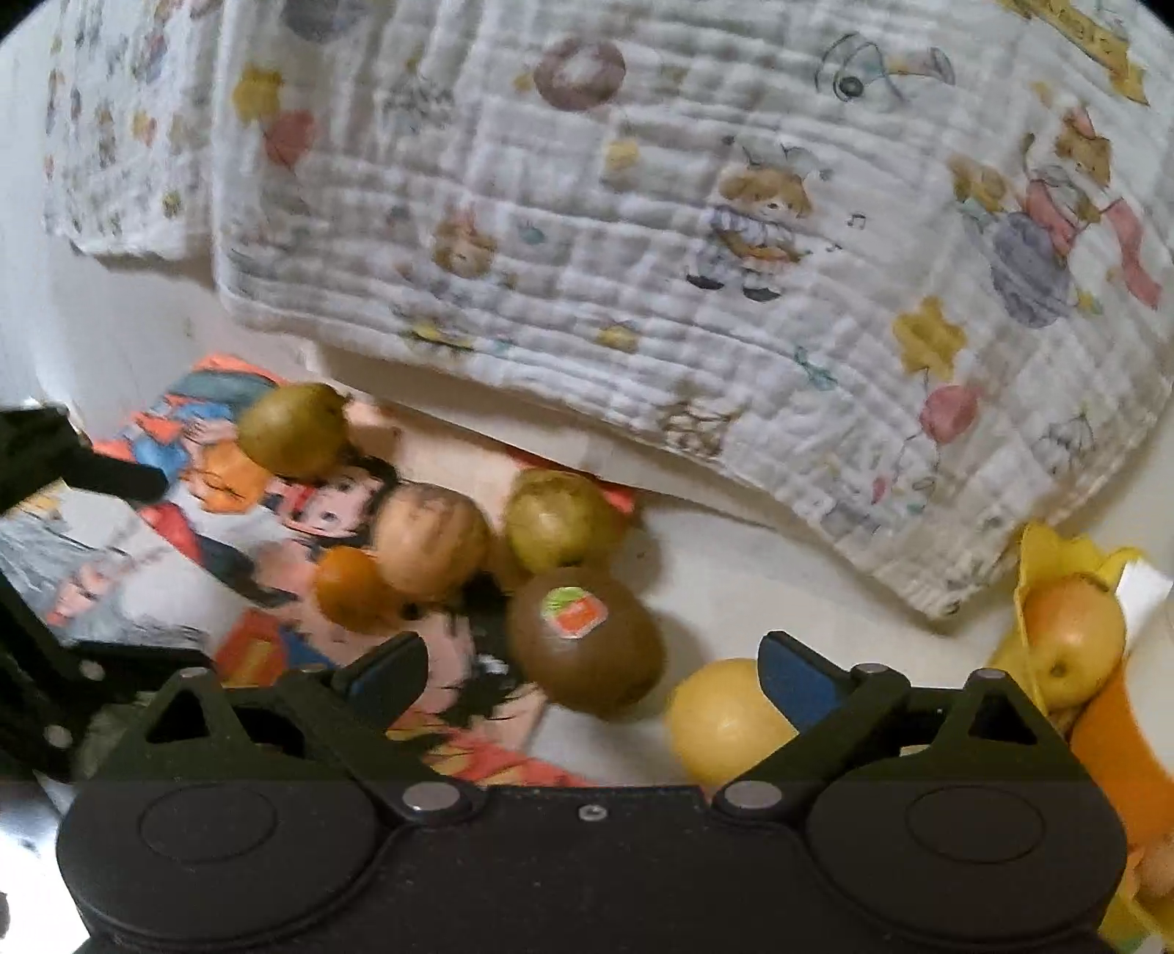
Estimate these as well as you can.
**Question:** depth from camera for the kiwi near 585,637
Give it in millimeters.
**Answer:** Approx. 193mm.

**Question:** Am I right that the kiwi near 585,637 is wider than 40mm? (Y/N)
**Answer:** Y.

**Question:** I need the actual distance from the printed cloth near 850,256 to the kiwi near 585,637, not the on-screen one. Give it in millimeters.
**Answer:** Approx. 168mm.

**Question:** what is distance of the printed cloth near 850,256 to the camera
Give it in millimeters.
**Answer:** Approx. 167mm.

